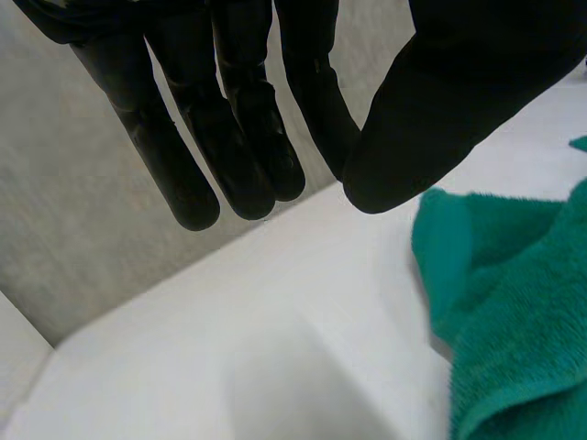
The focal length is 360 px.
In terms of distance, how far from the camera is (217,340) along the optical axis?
1.315ft

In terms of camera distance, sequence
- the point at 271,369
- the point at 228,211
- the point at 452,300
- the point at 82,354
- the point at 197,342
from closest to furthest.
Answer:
the point at 452,300 < the point at 271,369 < the point at 197,342 < the point at 82,354 < the point at 228,211

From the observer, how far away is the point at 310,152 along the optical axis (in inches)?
28.22

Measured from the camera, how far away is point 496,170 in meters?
0.468

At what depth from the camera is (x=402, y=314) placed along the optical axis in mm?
312

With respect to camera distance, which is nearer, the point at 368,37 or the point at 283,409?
the point at 283,409

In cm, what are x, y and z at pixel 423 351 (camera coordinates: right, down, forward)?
(9.6, 9.6, 26.8)

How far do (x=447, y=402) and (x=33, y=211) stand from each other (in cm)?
65.0

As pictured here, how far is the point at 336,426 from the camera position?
0.244m

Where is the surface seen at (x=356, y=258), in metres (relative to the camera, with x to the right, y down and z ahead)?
(0.074, 0.042, 0.429)

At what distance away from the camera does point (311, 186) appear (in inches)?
28.88

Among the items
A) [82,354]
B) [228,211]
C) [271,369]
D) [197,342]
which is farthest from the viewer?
[228,211]

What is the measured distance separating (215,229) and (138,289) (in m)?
0.179

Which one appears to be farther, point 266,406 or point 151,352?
point 151,352

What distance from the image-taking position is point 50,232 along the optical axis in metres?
0.600

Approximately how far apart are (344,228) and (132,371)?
0.325 m

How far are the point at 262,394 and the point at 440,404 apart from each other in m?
0.143

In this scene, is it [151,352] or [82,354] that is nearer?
[151,352]

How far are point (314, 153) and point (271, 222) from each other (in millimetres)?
163

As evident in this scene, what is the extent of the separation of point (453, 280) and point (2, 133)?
2.162 ft

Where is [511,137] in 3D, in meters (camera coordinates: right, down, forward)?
(0.330, -0.131, 0.543)

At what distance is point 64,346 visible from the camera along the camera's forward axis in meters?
0.605

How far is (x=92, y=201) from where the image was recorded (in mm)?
609
